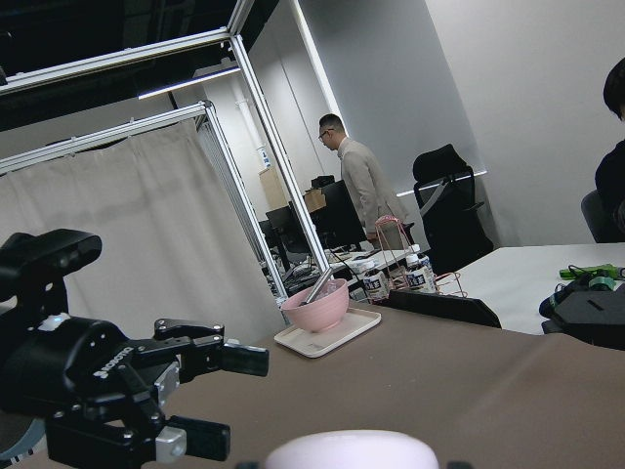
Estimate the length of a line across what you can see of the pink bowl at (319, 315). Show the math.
True size: about 16.9 cm
Edge pixels: (289, 318), (348, 297)
Size in the image = sqrt((348 - 289)^2 + (318 - 297)^2) = 63 px
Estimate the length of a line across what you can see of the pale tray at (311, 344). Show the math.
True size: about 26.1 cm
Edge pixels: (288, 346), (380, 317)
Size in the image = sqrt((380 - 288)^2 + (346 - 317)^2) = 96 px
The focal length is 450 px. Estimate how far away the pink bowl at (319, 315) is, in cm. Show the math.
Distance from the camera = focal length * true size / size in the image = 450 * 16.9 / 63 = 120.7 cm
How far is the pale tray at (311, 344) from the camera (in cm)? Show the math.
Distance from the camera = focal length * true size / size in the image = 450 * 26.1 / 96 = 122.3 cm
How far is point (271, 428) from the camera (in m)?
0.804
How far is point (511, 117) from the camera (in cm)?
290.8
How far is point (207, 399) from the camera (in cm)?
107.0
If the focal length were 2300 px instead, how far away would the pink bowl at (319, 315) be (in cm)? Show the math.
Distance from the camera = focal length * true size / size in the image = 2300 * 16.9 / 63 = 617.0 cm
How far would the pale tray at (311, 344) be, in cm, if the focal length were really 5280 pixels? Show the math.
Distance from the camera = focal length * true size / size in the image = 5280 * 26.1 / 96 = 1435.5 cm
